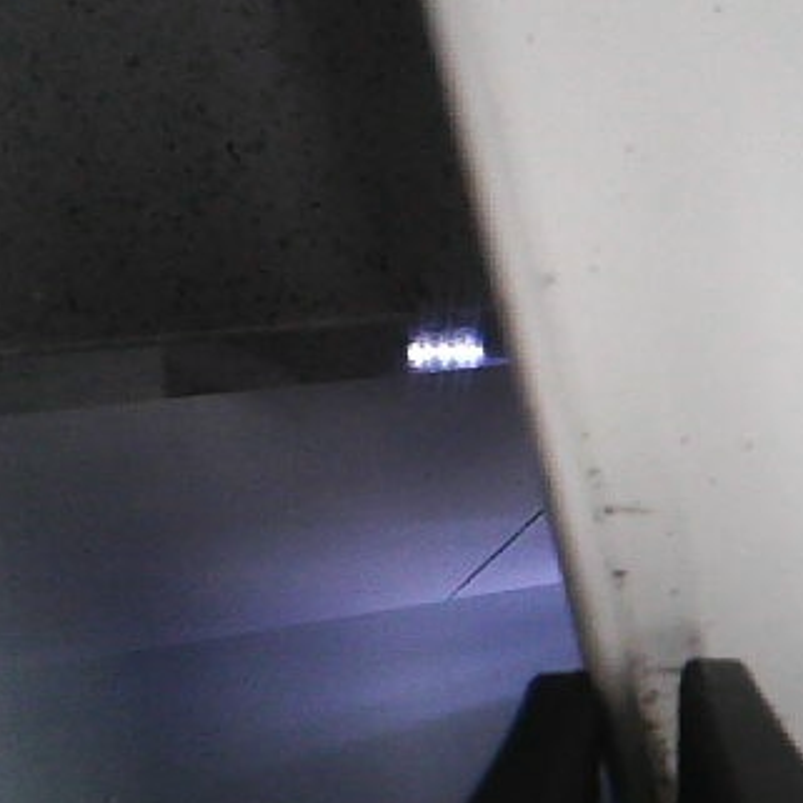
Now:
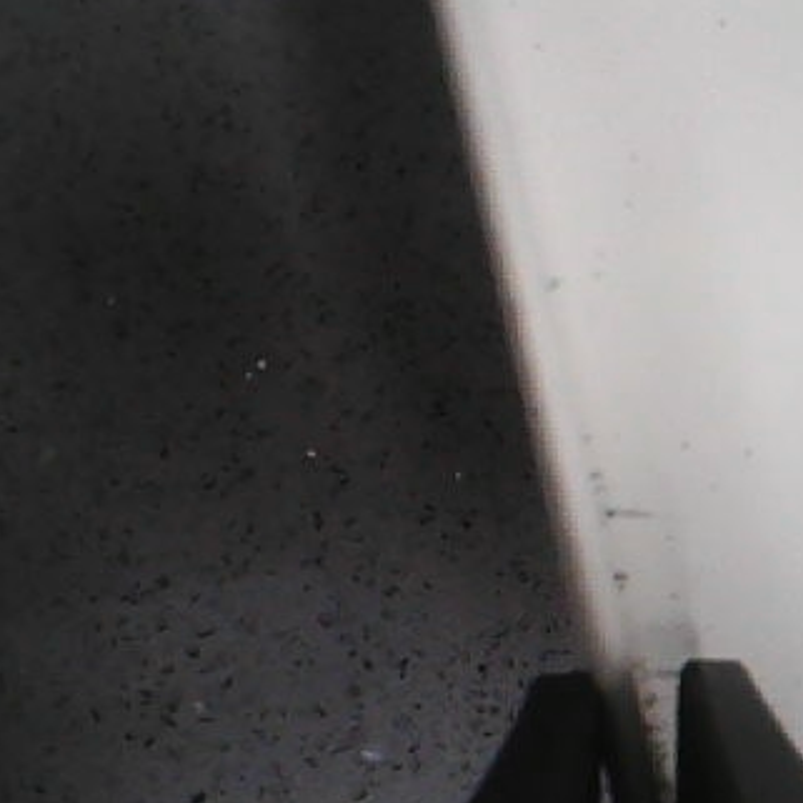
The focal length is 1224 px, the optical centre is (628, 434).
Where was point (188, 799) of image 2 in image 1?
[124, 56]
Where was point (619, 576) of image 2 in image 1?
moved
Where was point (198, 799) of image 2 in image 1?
[133, 58]
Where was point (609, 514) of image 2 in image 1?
moved
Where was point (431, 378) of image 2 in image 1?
out of view
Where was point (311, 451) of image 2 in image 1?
out of view
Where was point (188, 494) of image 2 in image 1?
out of view
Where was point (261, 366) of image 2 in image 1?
out of view
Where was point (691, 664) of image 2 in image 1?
on the gripper
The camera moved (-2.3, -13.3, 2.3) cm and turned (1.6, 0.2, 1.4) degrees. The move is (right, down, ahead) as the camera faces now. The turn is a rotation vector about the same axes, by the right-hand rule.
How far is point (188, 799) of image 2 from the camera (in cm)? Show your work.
Match in image 1: (124, 56)
Lens distortion: small
Corrected for the turn = (124, 56) rotated by (-1.6, -0.2, -1.4) degrees = (114, 105)
Parallax in y = 105 - 799 = -694 px
Pixels from centre = 105 - 434 = -329 px
Depth = (focal length * move down - pixels from centre * move ahead) / parallax = (1224 * (-13.3) - (-329) * 2.3) / (-694) = (-16279.2 - (-756.7)) / (-694) = -15522.5 / (-694) = 22.4 cm
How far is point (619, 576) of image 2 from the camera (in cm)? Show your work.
Match in image 1: it moved, so can't triangulate
Depth by eye: about 13.7 cm
